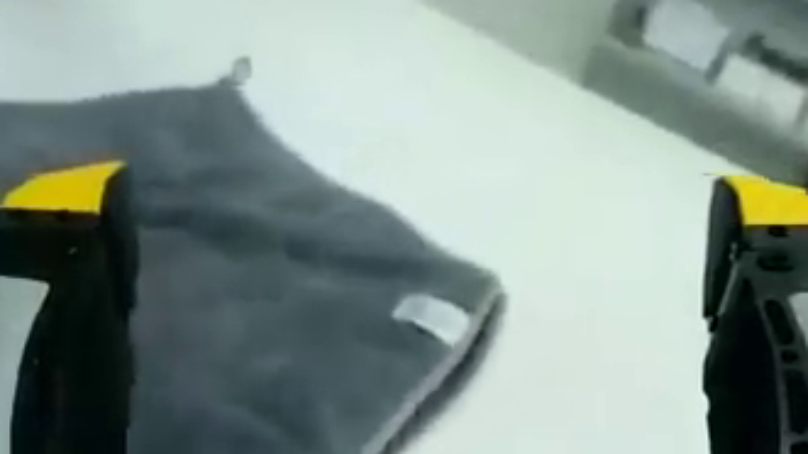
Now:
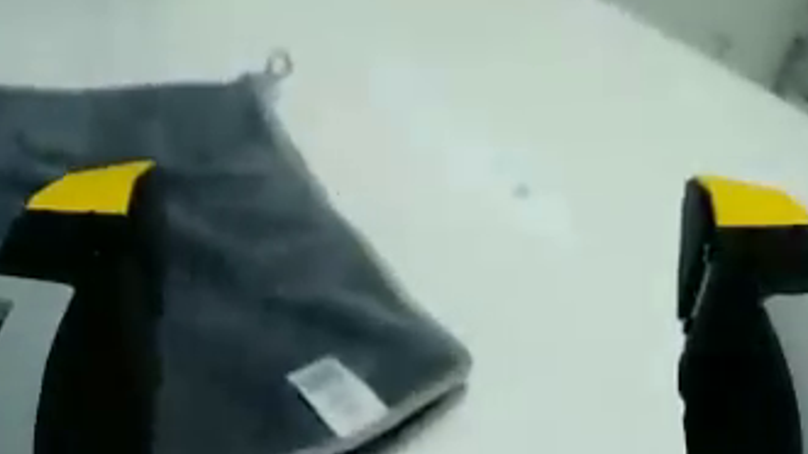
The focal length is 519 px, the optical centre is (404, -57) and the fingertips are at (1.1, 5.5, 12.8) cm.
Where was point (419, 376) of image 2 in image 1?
[477, 293]
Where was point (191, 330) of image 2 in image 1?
[299, 292]
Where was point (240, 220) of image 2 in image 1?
[279, 199]
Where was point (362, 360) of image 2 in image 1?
[436, 290]
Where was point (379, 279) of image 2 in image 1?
[414, 235]
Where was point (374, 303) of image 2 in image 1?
[419, 251]
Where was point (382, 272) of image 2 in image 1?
[414, 230]
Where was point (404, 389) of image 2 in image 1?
[474, 303]
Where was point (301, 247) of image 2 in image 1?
[337, 217]
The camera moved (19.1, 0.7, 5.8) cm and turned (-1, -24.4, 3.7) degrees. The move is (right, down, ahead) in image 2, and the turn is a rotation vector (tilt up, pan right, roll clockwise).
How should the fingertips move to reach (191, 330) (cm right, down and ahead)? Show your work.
Same point in image 1: (299, 292)
Lens distortion: too large to triangulate
Estimated depth ≈ 21.6 cm
Right of the camera ≈ -12.2 cm
Down from the camera ≈ 22.2 cm
From the fingertips = (right, down, depth) - fingertips = (-12.2, 22.2, 21.6) - (1.1, 5.5, 12.8) = (-13.3, 16.7, 8.8) cm
If I closed now, would that point be between the fingertips? no
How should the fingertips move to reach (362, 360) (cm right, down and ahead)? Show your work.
Same point in image 1: (436, 290)
Lens distortion: too large to triangulate
Estimated depth ≈ 22.2 cm
Right of the camera ≈ -2.4 cm
Down from the camera ≈ 23.5 cm
From the fingertips = (right, down, depth) - fingertips = (-2.4, 23.5, 22.2) - (1.1, 5.5, 12.8) = (-3.5, 18.0, 9.4) cm
If I closed now, would that point be between the fingertips? no
